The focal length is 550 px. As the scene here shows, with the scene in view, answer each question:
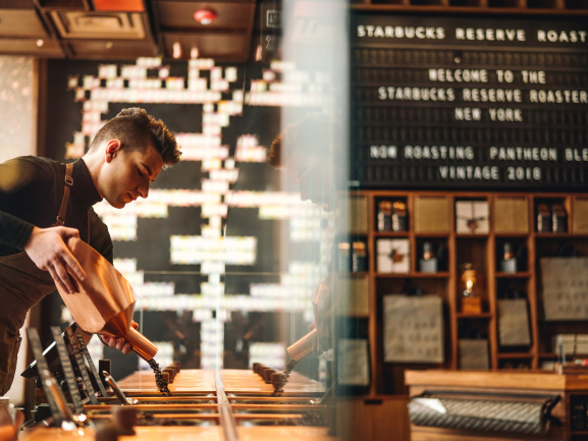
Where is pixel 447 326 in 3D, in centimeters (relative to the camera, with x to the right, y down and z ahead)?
(93, 64, 335)

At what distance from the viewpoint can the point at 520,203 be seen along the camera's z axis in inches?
131

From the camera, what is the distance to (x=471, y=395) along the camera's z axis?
2247 mm

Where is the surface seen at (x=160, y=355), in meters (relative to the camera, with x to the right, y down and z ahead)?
(-0.79, 0.81, 3.27)

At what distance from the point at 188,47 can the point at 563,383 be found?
10.1 feet

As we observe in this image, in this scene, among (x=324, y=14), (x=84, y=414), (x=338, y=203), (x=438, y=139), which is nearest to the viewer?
(x=338, y=203)

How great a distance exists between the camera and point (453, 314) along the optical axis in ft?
10.7

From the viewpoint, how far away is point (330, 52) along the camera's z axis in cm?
50

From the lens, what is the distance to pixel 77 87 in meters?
3.85

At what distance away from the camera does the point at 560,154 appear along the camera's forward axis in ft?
9.90

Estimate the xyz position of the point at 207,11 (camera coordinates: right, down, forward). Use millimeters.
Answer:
(-541, -1305, 3442)

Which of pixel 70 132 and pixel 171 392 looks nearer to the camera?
pixel 171 392

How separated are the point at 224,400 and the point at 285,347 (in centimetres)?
23

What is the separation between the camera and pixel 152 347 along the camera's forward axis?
1055mm

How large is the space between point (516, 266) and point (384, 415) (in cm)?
118

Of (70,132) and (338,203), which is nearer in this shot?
(338,203)

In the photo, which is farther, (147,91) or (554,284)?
(147,91)

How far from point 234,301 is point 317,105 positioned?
0.70m

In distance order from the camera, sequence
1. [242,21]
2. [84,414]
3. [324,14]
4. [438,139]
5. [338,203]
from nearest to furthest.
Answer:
1. [338,203]
2. [324,14]
3. [84,414]
4. [438,139]
5. [242,21]

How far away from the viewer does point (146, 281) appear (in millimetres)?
3382

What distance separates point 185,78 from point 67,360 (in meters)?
3.46

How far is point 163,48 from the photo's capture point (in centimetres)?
383

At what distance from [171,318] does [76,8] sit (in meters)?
1.93
